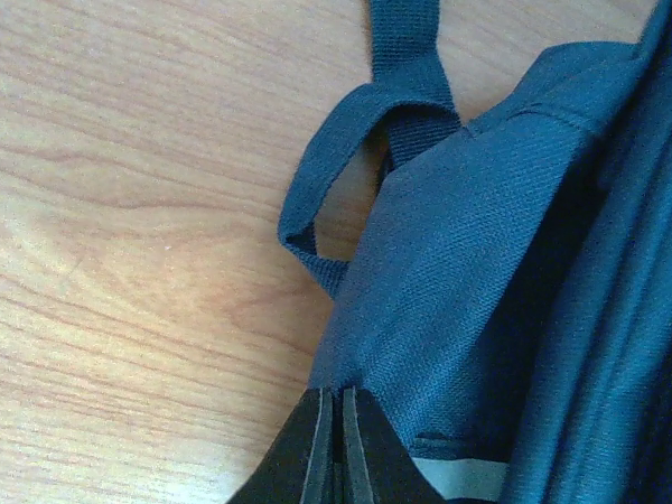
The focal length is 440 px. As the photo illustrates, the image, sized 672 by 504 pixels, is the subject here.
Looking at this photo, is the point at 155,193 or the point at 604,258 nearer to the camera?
the point at 604,258

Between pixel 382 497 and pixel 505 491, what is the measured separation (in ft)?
0.17

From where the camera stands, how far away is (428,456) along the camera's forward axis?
11.1cm

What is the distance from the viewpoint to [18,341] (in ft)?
0.39

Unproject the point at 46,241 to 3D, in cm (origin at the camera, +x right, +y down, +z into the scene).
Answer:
(-8.0, -0.3, 12.0)

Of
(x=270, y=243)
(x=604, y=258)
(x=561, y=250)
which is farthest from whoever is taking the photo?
(x=270, y=243)

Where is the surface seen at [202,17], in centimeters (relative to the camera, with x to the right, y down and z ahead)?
(-4.0, -7.1, 13.1)

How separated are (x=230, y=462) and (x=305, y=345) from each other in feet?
0.14

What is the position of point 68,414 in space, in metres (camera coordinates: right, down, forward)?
(-0.075, 0.046, 0.121)

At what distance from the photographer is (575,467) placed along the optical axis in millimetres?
83

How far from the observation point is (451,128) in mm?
138

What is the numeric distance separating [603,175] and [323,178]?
0.07 meters

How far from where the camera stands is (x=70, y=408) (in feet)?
0.40

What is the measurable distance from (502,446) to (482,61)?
5.05 inches

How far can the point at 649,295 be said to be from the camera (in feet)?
0.27

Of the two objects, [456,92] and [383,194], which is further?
[456,92]

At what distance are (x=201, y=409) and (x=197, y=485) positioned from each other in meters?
0.02

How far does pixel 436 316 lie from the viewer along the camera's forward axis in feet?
0.32

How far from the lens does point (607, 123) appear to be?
0.320ft

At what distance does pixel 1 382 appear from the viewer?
0.12 m

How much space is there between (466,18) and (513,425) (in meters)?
0.14

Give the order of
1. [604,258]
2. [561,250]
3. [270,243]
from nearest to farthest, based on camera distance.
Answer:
[604,258]
[561,250]
[270,243]

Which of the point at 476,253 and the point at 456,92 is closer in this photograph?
the point at 476,253
